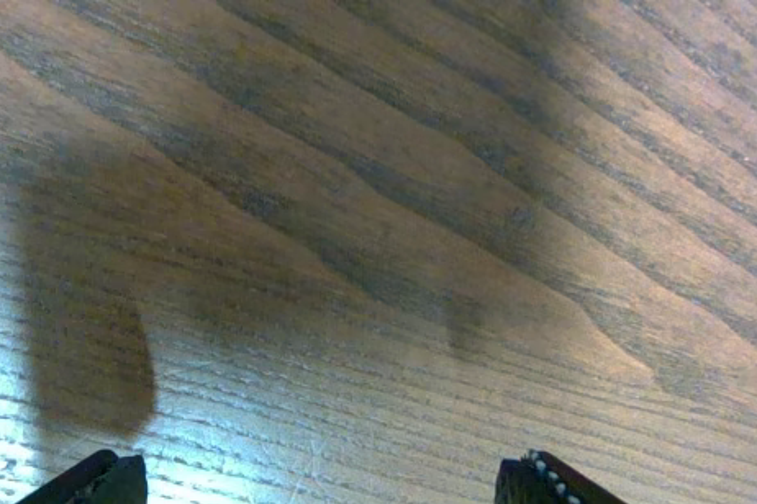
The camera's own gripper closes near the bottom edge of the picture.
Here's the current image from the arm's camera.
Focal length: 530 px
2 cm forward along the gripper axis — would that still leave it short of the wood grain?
yes
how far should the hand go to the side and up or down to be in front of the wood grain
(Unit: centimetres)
0.0 left, then 3.3 up
